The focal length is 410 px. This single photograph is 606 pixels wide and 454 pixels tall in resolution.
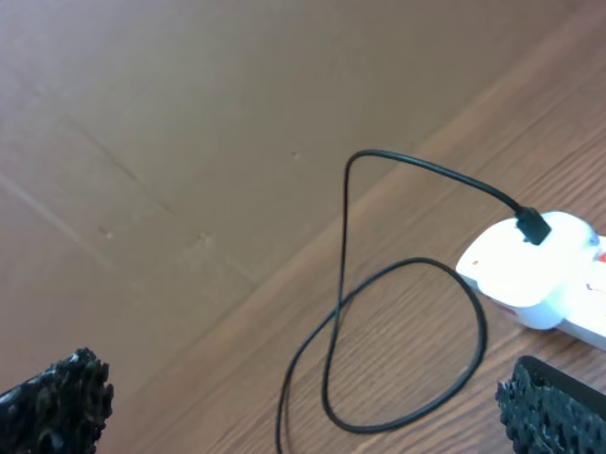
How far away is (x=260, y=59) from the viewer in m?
0.56

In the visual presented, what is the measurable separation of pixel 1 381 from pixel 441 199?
77.5 cm

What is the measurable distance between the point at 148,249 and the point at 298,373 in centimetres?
34.3

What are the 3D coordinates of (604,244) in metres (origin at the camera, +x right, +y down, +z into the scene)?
(0.186, 0.011, 0.246)

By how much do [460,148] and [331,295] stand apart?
0.24 metres

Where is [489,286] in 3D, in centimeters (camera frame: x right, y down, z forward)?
(11.6, 3.7, 25.2)

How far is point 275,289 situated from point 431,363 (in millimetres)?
333

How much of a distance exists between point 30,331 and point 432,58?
757 millimetres

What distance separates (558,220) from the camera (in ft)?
0.78

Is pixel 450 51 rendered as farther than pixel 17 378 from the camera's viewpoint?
No

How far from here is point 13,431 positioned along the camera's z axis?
2.61 inches

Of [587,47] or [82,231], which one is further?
[82,231]

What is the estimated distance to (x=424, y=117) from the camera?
1.960 ft

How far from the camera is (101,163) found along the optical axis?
1.943 ft

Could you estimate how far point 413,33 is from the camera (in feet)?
1.82

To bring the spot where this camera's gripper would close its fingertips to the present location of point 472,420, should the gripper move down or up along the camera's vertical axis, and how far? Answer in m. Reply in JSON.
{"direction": "down", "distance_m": 0.088}

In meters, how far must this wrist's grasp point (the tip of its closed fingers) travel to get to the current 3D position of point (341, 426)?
0.27

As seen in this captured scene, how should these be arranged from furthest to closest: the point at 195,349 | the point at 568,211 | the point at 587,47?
the point at 195,349
the point at 587,47
the point at 568,211

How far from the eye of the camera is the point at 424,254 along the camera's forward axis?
1.349 feet

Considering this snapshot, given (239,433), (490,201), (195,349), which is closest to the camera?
(490,201)

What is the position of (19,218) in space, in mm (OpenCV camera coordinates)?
(-420, -12, 613)

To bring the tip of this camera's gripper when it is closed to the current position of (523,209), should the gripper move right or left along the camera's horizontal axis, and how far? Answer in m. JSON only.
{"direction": "right", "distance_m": 0.123}

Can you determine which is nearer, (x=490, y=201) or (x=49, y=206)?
(x=490, y=201)

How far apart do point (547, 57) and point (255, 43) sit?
14.91 inches

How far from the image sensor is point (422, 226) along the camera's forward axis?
0.45 m

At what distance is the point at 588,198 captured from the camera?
30.8 centimetres

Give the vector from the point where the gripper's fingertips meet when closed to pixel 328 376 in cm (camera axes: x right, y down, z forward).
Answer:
(2.2, 10.6, 29.1)
